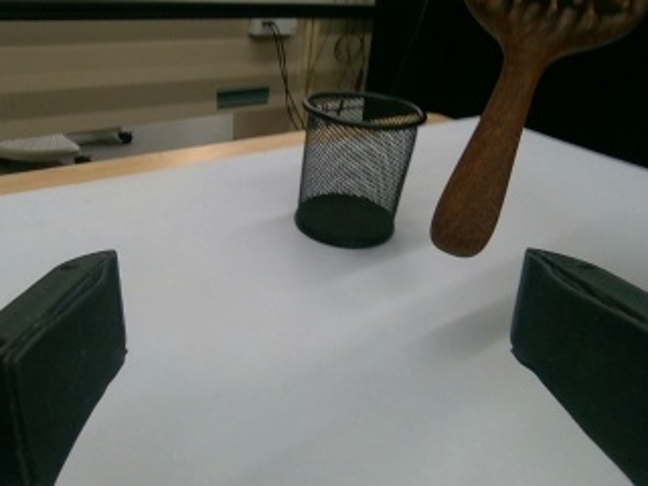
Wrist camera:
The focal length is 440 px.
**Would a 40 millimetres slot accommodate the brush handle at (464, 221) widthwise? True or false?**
true

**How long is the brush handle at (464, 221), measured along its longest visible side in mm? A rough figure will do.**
98 millimetres end to end.

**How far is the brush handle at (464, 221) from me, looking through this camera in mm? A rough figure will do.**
Somewhere near 216 millimetres.

